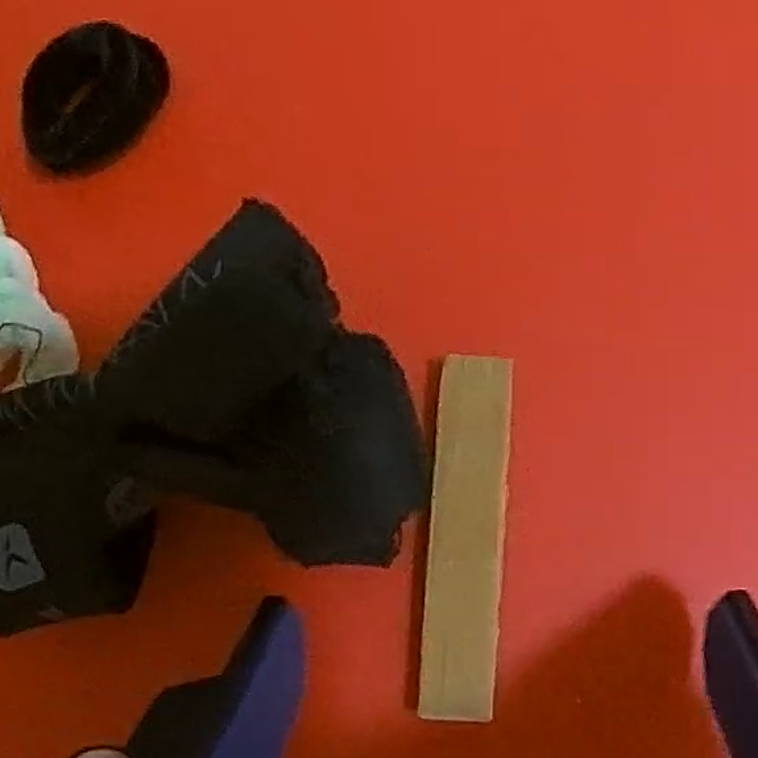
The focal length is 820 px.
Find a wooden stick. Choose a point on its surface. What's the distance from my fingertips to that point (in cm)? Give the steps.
Where the fingertips would meet: pixel (504, 636), depth: about 12.9 cm
Wooden stick: pixel (467, 530), depth: about 13.2 cm
Forward = object depth - fingertip depth = 13.2 - 12.9 = 0.3 cm
Right of the fingertips: about -0.6 cm
Down from the fingertips: about -1.7 cm
Distance = sqrt(forward^2 + right^2 + down^2) = sqrt(0.3^2 + (-0.6)^2 + (-1.7)^2) = 1.8 cm
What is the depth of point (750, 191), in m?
0.151
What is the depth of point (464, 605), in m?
0.129
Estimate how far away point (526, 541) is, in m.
0.136
